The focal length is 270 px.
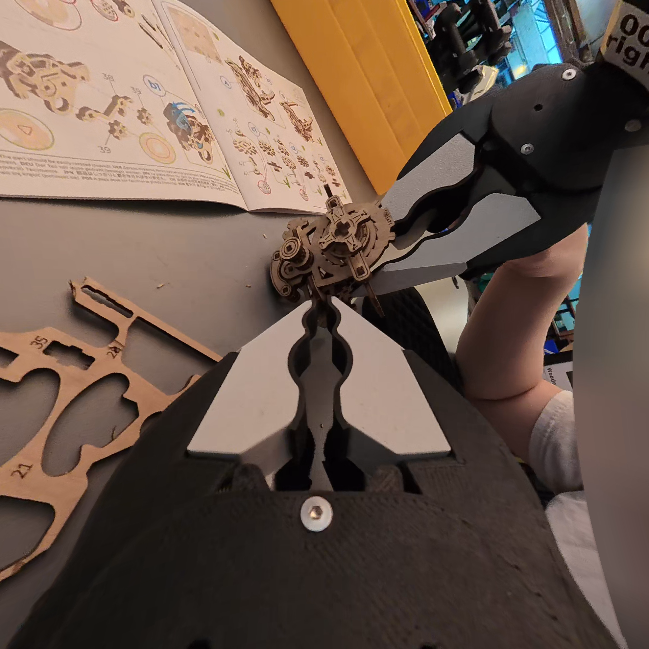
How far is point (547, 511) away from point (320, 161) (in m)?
0.398

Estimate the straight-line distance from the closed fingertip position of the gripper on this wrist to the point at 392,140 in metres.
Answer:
0.264

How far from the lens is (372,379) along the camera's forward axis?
0.276 feet

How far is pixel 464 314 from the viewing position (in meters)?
0.508

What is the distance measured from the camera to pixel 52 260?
0.305 feet

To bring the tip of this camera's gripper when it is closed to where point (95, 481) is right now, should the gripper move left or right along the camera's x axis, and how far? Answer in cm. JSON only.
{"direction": "left", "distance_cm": 7.0}

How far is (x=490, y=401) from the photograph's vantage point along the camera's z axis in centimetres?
33.0

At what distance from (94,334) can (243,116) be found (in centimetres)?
17.6

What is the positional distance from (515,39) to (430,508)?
23.038 ft

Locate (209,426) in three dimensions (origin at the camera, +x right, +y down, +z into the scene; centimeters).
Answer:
(-3.0, 2.6, 7.1)

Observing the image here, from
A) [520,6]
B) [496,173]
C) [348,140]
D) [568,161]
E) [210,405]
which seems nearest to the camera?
[210,405]

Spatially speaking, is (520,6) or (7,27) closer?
(7,27)

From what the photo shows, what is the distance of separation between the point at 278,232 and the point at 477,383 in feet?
0.931

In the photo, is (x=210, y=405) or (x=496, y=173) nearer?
(x=210, y=405)

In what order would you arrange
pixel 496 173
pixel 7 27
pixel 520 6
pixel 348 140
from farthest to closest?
1. pixel 520 6
2. pixel 348 140
3. pixel 496 173
4. pixel 7 27

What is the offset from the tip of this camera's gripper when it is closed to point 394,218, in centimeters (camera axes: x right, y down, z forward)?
(4.0, -4.6, 0.1)

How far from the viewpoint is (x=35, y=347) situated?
0.265 ft

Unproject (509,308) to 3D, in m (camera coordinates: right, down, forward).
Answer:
(0.173, -0.015, 0.254)

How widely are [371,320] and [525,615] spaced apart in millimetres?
197

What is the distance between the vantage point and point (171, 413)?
2.91 inches

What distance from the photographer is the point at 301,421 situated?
0.074 metres

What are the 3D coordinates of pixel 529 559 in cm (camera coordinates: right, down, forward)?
(3.6, 4.1, 4.7)

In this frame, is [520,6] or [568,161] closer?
[568,161]

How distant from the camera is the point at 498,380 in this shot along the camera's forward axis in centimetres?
30.6

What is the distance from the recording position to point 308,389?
0.163m

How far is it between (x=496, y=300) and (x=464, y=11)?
969 millimetres

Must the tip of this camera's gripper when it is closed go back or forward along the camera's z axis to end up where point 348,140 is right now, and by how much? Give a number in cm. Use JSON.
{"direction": "forward", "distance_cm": 18.0}
